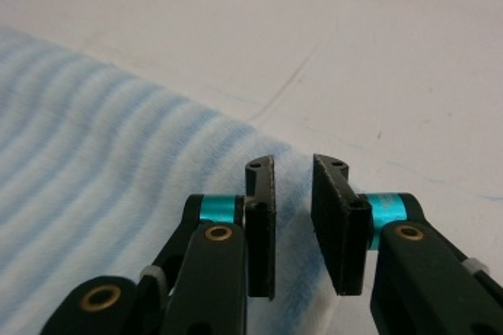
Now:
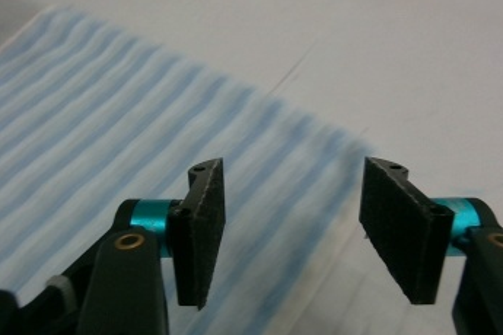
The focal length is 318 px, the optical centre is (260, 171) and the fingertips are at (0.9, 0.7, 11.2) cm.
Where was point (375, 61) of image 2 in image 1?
[382, 62]
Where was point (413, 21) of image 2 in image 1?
[417, 19]
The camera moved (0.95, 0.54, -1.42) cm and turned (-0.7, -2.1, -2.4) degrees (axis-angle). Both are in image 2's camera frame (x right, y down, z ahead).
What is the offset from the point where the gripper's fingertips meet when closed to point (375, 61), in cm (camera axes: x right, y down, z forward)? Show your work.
Same point in image 1: (382, 62)
Lens distortion: small
Without the rotation = (382, 62) rotated by (0.7, 2.1, 2.4) degrees = (401, 62)
Disparity in x = 401 − 375 = 26 px
Pixels from centre = 401 − 260 = 141 px
Depth = (focal length × move right − pixels from centre × move ahead) ÷ disparity = (318 × 0.95 − 141 × (-1.42)) ÷ 26 = (302.1 − (-200.22)) ÷ 26 = 502.32 ÷ 26 = 19.3 cm
Right of the camera = (x − centre x) × depth ÷ focal length = (375 − 260) × 19.3 ÷ 318 = 7.0 cm
Down from the camera = (y − centre y) × depth ÷ focal length = (61 − 171) × 19.3 ÷ 318 = -6.7 cm
Offset = (right, down, depth) − fingertips = (7.0, -6.7, 19.3) − (0.9, 0.7, 11.2) = (6.1, -7.4, 8.1) cm
If I closed now, would that point be between the fingertips? no
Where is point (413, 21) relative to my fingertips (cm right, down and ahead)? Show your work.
Same point in image 1: (417, 19)
Lens distortion: small
Without the rotation = (417, 19) rotated by (0.7, 2.1, 2.4) degrees = (439, 18)
Disparity in x = 439 − 413 = 26 px
Pixels from centre = 439 − 260 = 179 px
Depth = (focal length × move right − pixels from centre × move ahead) ÷ disparity = (318 × 0.95 − 179 × (-1.42)) ÷ 26 = (302.1 − (-254.18)) ÷ 26 = 556.28 ÷ 26 = 21.4 cm
Right of the camera = (x − centre x) × depth ÷ focal length = (413 − 260) × 21.4 ÷ 318 = 10.3 cm
Down from the camera = (y − centre y) × depth ÷ focal length = (21 − 171) × 21.4 ÷ 318 = -10.1 cm
Offset = (right, down, depth) − fingertips = (10.3, -10.1, 21.4) − (0.9, 0.7, 11.2) = (9.4, -10.8, 10.2) cm
If I closed now, would that point be between the fingertips? no
